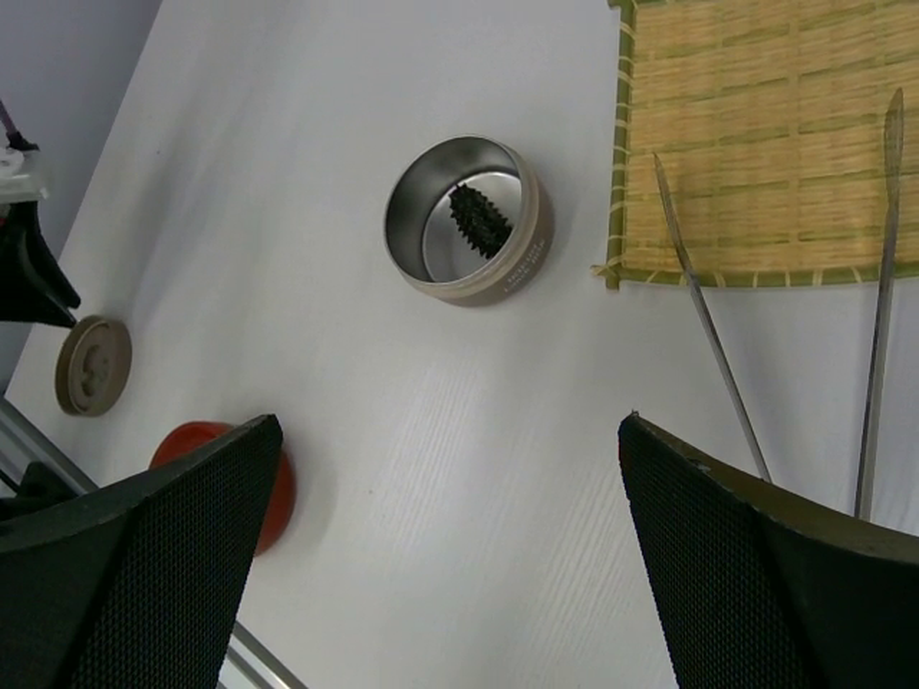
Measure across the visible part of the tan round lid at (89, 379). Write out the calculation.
Real size ≈ 11.1 cm
Edge pixels: (81, 415), (105, 319)
Size in pixels = sqrt((105 - 81)^2 + (415 - 319)^2) = 99 px
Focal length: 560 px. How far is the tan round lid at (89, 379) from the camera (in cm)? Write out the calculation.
Distance = focal length * real size / size in pixels = 560 * 11.1 / 99 = 62.8 cm
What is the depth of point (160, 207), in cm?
64.5
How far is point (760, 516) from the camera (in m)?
0.083
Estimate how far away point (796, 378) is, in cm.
31.1
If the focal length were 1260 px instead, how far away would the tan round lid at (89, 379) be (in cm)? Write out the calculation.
Distance = focal length * real size / size in pixels = 1260 * 11.1 / 99 = 141.3 cm
